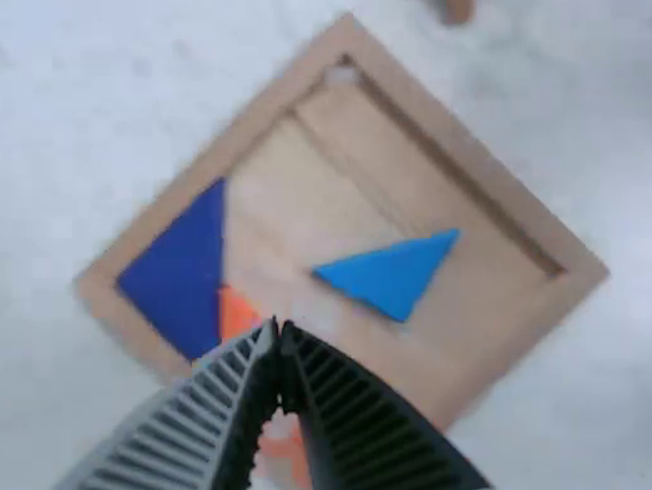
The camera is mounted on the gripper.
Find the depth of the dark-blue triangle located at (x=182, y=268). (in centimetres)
It's roughly 17.3 cm from the lens.

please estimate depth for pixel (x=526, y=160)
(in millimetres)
Its depth is about 170 mm.

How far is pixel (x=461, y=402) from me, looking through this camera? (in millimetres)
It's roughly 180 mm from the lens.

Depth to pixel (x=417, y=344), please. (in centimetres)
Looks like 17.7 cm.

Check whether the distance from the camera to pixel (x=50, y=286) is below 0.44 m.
Yes.

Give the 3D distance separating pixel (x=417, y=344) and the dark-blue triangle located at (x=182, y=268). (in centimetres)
7.6 cm

